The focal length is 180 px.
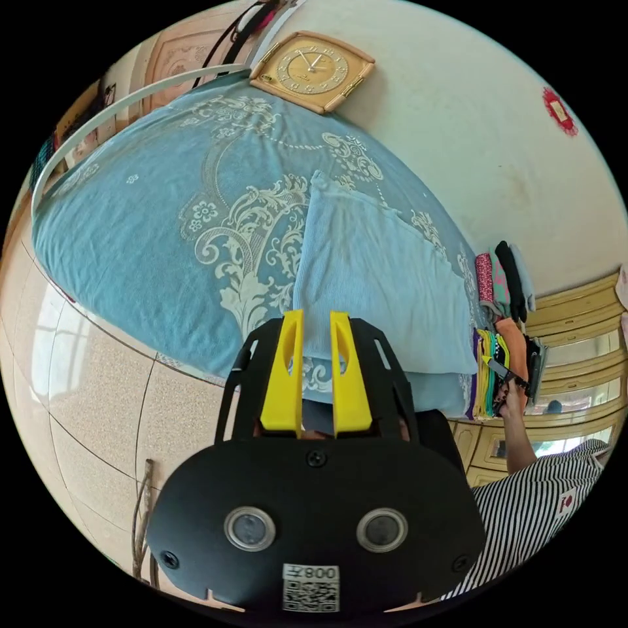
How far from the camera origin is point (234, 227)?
0.844ft

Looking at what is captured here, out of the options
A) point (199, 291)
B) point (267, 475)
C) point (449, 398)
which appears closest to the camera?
point (267, 475)

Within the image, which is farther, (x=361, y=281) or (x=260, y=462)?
(x=361, y=281)

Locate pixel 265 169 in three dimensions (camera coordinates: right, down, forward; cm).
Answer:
(-10.4, -31.3, 30.4)

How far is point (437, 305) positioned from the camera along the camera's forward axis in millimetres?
510

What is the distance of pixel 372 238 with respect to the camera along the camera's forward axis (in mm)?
395

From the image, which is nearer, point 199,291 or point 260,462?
point 260,462

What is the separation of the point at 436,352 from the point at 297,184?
1.832 feet

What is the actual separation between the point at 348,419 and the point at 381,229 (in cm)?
47.0

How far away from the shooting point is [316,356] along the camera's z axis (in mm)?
274

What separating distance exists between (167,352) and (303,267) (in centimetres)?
24.6

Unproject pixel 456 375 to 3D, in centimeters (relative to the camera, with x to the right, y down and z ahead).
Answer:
(49.8, 20.4, 51.4)

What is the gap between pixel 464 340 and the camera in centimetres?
58.2

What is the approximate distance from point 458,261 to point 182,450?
162.2 centimetres

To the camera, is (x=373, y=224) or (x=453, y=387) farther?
(x=453, y=387)

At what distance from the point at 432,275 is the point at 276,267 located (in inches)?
19.67

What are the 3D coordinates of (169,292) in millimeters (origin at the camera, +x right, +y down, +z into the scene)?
(-194, -34, 198)

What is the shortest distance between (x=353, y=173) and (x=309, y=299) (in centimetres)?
45.6

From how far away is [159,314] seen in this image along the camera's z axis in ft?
0.623

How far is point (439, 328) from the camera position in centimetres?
48.9

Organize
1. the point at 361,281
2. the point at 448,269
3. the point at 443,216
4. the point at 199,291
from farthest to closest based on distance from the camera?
the point at 443,216 → the point at 448,269 → the point at 361,281 → the point at 199,291

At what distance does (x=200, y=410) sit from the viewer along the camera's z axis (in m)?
0.651

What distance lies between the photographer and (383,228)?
16.59 inches
